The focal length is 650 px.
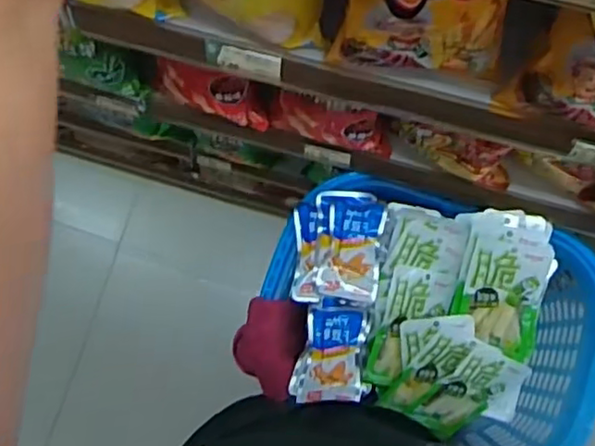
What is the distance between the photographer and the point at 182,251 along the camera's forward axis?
1.610 meters

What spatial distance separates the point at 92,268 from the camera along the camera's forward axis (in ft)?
4.855

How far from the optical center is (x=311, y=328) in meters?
0.765

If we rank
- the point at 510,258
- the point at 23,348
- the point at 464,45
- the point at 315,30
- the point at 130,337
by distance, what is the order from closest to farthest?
the point at 23,348 < the point at 464,45 < the point at 315,30 < the point at 510,258 < the point at 130,337

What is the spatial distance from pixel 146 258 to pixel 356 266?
2.954 ft

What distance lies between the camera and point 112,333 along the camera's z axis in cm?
153.7

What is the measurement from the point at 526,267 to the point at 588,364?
15.3cm

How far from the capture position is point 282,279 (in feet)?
2.635

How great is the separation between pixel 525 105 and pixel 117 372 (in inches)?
50.94

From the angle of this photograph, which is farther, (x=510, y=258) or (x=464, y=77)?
(x=510, y=258)

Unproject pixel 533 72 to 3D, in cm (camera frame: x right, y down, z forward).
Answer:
(18.1, -11.5, 49.2)

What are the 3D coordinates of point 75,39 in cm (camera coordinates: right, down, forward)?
(-23.7, -19.6, 69.3)

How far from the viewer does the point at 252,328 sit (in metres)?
0.799

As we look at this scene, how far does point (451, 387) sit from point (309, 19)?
1.541 feet

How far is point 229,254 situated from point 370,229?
0.928 metres

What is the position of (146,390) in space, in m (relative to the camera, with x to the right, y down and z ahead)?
(-0.371, 0.414, 1.597)

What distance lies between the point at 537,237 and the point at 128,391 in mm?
1149

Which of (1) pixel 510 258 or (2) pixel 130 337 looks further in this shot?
(2) pixel 130 337

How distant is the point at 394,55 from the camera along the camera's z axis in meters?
0.498

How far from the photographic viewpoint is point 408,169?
2.646 feet

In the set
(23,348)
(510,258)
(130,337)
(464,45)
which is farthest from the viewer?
(130,337)

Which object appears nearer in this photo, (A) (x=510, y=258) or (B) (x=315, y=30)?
(B) (x=315, y=30)

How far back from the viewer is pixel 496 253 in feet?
2.354
